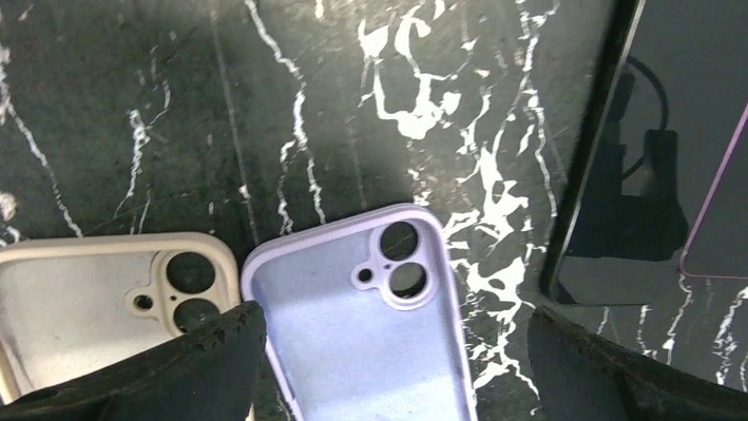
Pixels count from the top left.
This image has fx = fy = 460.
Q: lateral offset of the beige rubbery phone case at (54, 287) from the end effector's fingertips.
11.2 centimeters left

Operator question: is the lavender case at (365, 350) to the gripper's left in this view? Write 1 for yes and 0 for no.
1

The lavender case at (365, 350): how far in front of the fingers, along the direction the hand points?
1.1 centimeters

